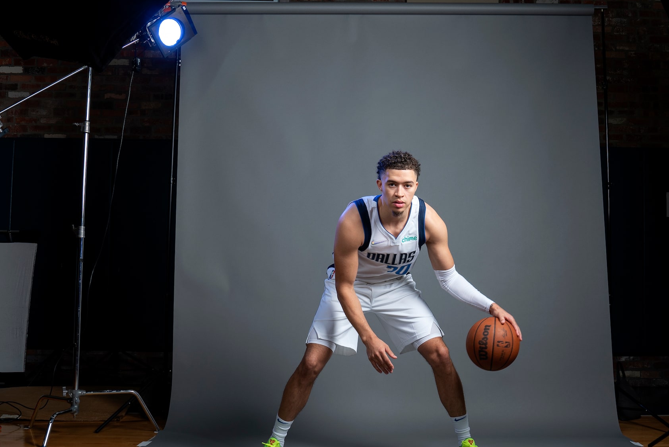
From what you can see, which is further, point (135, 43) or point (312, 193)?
point (135, 43)

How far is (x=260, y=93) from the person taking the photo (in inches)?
185

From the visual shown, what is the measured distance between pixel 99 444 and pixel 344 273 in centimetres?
183

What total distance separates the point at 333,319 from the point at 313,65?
197cm

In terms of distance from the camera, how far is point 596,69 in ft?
17.9

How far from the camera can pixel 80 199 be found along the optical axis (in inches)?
188

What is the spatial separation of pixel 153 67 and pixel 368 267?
125 inches

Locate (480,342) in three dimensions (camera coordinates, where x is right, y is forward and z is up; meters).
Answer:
(0.67, 3.10, -0.54)

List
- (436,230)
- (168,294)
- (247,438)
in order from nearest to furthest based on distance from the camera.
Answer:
(436,230), (247,438), (168,294)

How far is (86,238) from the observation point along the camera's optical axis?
18.8ft

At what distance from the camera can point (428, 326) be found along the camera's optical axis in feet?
11.3

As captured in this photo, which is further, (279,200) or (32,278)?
(32,278)

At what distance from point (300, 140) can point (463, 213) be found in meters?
1.18

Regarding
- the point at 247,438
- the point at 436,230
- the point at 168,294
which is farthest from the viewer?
the point at 168,294

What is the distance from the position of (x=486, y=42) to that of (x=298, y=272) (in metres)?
1.98

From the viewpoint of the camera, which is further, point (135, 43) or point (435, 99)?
point (135, 43)

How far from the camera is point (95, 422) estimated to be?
4.53 meters

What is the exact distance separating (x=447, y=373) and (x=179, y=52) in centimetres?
279

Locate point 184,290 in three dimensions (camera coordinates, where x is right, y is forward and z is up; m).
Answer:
(-0.93, 4.48, -0.42)

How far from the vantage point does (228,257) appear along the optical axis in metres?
4.49

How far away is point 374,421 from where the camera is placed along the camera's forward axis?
4178 millimetres

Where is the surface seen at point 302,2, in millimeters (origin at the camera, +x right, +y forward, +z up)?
(-208, 4789, 1496)

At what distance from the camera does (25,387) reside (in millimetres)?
5371
